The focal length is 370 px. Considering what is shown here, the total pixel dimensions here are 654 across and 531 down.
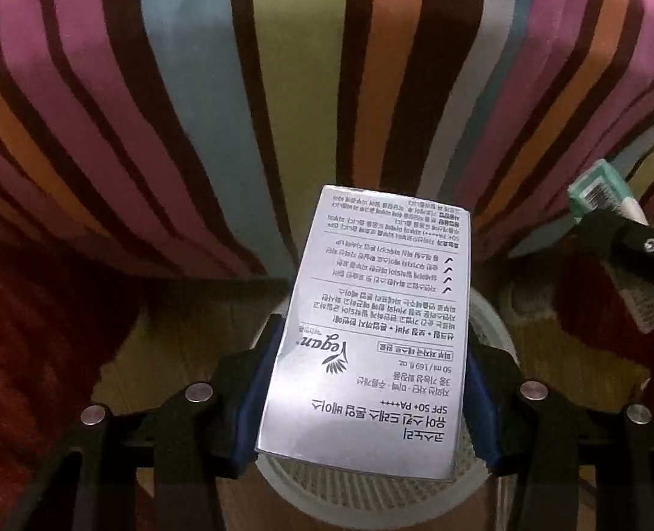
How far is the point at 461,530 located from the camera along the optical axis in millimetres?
476

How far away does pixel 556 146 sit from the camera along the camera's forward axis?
171 mm

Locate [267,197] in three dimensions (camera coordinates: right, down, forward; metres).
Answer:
(-0.033, -0.037, 0.201)

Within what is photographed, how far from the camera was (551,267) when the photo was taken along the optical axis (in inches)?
17.50

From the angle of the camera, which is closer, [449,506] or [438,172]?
[438,172]

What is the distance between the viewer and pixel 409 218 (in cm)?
10.3

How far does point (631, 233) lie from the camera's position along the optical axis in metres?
0.090

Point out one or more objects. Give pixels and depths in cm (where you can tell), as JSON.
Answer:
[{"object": "silver box", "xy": [372, 324], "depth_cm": 9.1}, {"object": "striped bed", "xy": [306, 22], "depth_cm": 10.2}, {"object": "white mesh bin", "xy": [366, 500]}]

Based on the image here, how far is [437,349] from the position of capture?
3.44 inches

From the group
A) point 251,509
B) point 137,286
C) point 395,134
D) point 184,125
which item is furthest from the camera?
point 251,509

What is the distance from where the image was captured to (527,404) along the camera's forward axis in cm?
6.7

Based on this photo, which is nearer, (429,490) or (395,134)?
(395,134)

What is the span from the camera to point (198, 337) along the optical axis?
0.498m

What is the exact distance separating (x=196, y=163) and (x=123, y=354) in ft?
1.438

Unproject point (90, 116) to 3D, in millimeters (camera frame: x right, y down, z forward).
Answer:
(-101, -59, 125)

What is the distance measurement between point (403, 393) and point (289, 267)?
0.290m

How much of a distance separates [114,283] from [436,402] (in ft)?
1.102

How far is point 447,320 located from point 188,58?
11.8cm
